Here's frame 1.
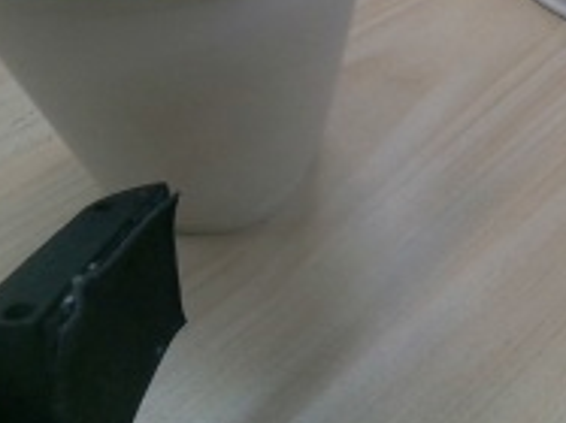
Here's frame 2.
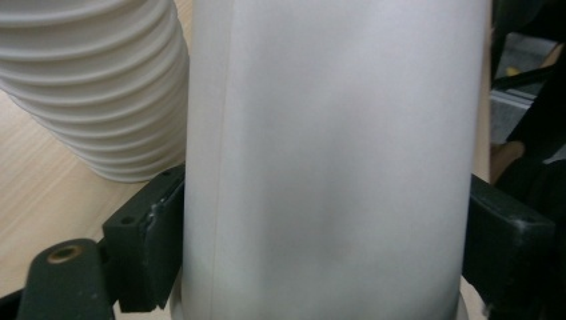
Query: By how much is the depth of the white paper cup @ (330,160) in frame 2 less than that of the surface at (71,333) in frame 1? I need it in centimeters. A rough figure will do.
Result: 2 cm
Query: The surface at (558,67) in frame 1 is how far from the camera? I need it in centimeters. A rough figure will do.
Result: 20 cm
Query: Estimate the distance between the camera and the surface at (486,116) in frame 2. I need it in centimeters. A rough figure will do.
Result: 23 cm
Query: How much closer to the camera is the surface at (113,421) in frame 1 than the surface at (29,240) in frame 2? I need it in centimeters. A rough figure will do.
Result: 8 cm
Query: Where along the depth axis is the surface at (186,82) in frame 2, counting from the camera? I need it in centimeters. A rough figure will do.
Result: 16 cm
